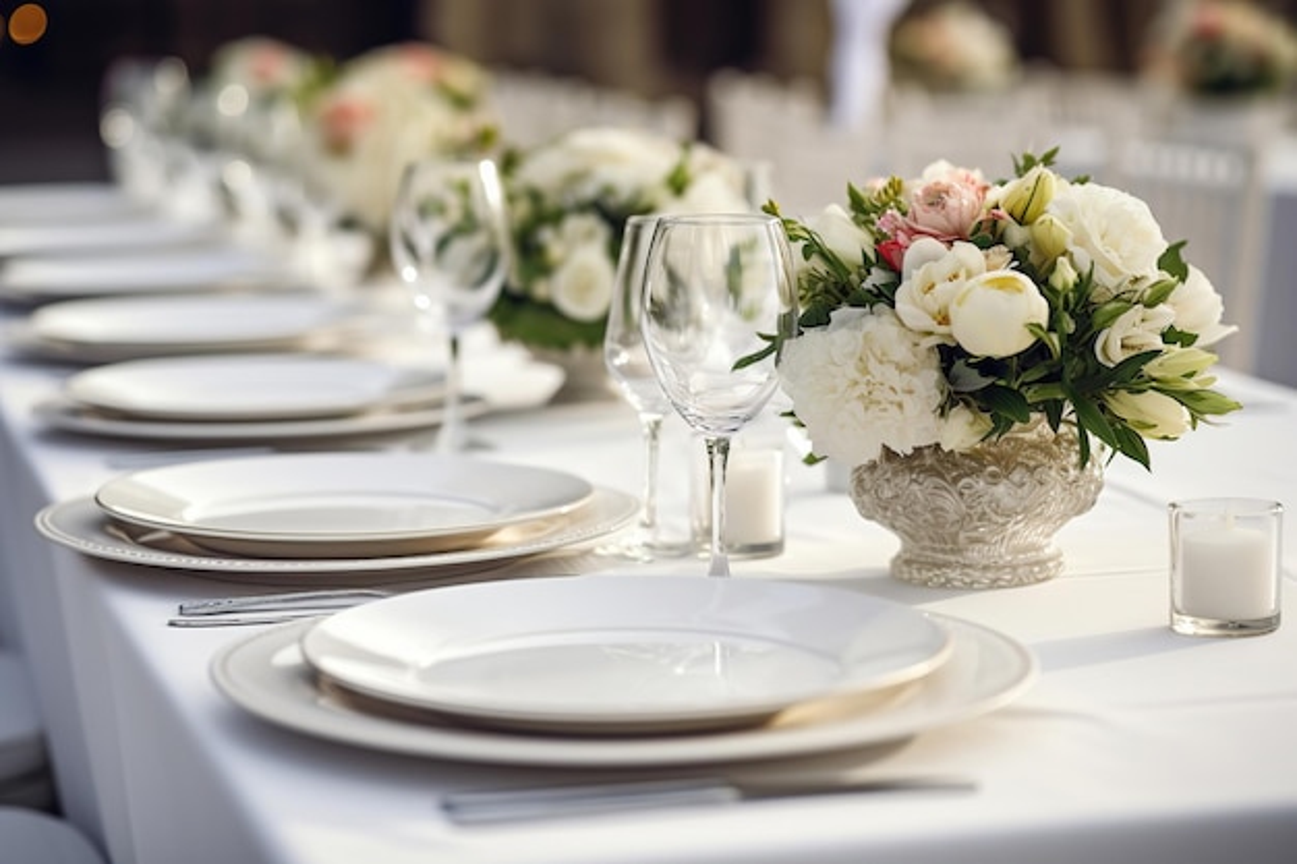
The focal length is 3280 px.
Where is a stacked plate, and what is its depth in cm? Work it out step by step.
Position in the image: (622, 674)
Opposite edges: (218, 674), (1032, 668)
Size in pixels = √((1032 − 218)² + (674 − 668)²) = 814 px
True size ≈ 34.1 cm
Depth = focal length × true size / size in pixels = 3280 × 34.1 / 814 = 137.4 cm
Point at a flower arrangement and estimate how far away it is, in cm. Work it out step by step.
Position in the image: (995, 318)
Opposite edges: (804, 313), (1231, 330)
Size in pixels = √((1231 − 804)² + (330 − 313)²) = 427 px
True size ≈ 20.1 cm
Depth = focal length × true size / size in pixels = 3280 × 20.1 / 427 = 154.4 cm
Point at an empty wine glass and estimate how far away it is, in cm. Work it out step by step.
Position in the image: (717, 330)
Opposite edges: (713, 574), (722, 214)
Size in pixels = √((722 − 713)² + (574 − 214)²) = 360 px
True size ≈ 16.5 cm
Depth = focal length × true size / size in pixels = 3280 × 16.5 / 360 = 150.3 cm
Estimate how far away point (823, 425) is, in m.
1.559
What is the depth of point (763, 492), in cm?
166.1
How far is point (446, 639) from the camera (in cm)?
142.5
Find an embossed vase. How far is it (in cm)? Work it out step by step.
Position in the image: (981, 508)
Opposite edges: (860, 514), (1101, 487)
Size in pixels = √((1101 − 860)² + (514 − 487)²) = 243 px
True size ≈ 11.7 cm
Depth = focal length × true size / size in pixels = 3280 × 11.7 / 243 = 157.9 cm
